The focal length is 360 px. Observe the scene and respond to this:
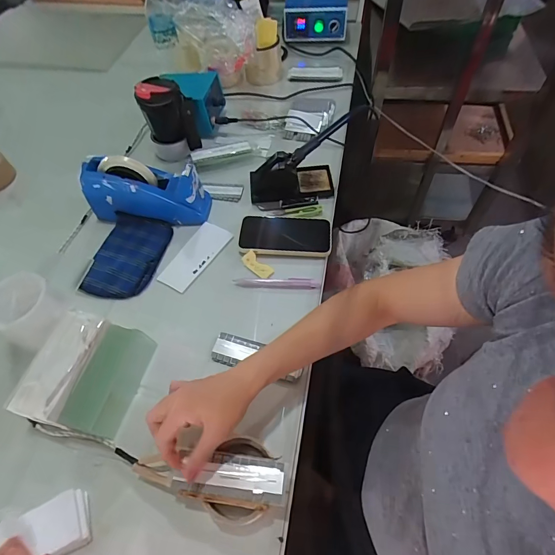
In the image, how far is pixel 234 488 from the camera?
0.41m

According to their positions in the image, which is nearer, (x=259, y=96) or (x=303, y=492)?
(x=303, y=492)

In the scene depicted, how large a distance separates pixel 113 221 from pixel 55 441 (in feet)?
1.25

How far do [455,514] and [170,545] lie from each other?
1.006 ft

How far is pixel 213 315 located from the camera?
0.57 m

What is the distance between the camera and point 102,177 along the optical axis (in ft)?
2.04

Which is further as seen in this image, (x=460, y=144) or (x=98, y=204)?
(x=460, y=144)

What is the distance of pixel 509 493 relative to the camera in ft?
0.79

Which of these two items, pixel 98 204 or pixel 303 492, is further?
pixel 303 492

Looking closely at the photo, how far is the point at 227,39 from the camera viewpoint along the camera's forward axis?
2.598ft

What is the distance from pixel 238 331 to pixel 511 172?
1.28 m

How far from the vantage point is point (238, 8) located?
76.3cm

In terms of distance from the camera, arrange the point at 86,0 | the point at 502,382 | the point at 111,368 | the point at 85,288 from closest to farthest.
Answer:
1. the point at 502,382
2. the point at 111,368
3. the point at 85,288
4. the point at 86,0

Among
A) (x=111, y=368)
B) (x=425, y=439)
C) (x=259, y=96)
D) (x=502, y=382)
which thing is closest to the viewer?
(x=502, y=382)

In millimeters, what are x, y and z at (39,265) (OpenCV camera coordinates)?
(-408, -21, 616)

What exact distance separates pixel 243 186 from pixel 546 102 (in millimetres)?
990

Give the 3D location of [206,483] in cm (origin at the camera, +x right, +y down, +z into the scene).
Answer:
(-8.0, 23.5, 41.0)

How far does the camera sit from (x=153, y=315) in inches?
22.43

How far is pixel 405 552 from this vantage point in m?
0.36

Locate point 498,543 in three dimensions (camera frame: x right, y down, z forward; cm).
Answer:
(14.2, 17.1, 23.2)

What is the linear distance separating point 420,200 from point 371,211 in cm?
20.6

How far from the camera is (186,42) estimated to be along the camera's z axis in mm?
821

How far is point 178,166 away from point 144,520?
0.62 meters
